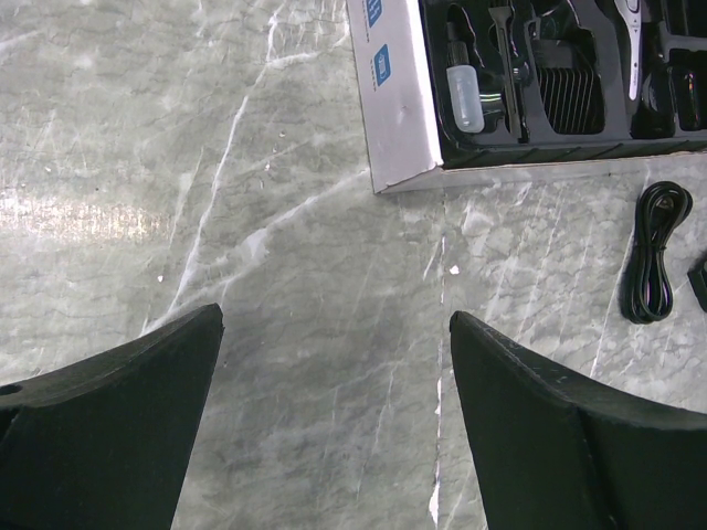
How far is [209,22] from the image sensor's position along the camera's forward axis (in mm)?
211

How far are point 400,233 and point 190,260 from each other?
115 mm

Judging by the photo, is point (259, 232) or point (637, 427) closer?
point (637, 427)

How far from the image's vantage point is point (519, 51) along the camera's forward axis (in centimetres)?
22.1

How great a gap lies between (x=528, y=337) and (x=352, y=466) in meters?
0.142

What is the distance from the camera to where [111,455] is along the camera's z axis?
8.3 cm

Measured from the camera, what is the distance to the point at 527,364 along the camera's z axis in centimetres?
9.5

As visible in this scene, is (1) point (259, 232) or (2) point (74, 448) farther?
(1) point (259, 232)

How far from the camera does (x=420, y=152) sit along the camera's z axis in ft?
0.633

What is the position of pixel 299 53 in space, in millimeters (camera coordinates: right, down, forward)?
(-28, -114, 229)

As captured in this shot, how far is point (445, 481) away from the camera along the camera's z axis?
257 mm

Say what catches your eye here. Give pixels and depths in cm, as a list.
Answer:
- bench (166, 166): 20.1 cm

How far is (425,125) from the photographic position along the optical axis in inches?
7.35

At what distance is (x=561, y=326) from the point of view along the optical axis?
0.981ft

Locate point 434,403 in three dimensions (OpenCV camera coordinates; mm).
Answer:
(49, 81, 256)

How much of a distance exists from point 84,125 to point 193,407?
14.1 centimetres

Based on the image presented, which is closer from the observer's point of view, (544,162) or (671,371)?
(544,162)

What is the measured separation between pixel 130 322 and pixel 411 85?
6.49 inches
